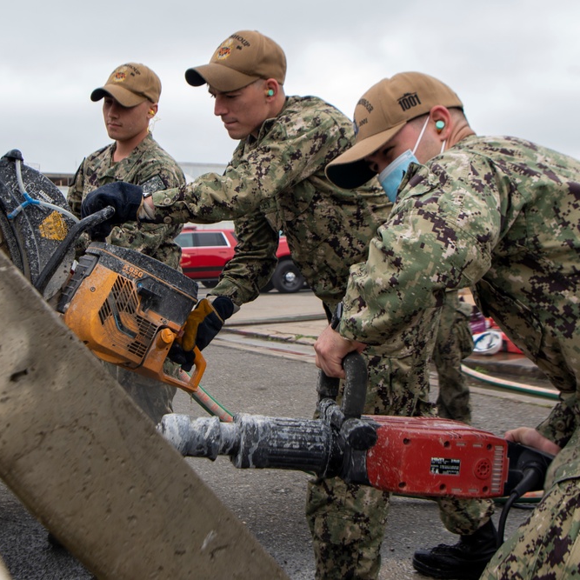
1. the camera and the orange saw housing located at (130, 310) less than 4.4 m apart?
Yes.
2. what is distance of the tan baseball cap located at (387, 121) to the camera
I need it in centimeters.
Somewhere near 195.5 cm.
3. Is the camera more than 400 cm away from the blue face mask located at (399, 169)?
No.
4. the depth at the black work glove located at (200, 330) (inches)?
About 96.0 in.
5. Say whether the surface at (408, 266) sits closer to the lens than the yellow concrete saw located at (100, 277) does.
Yes.
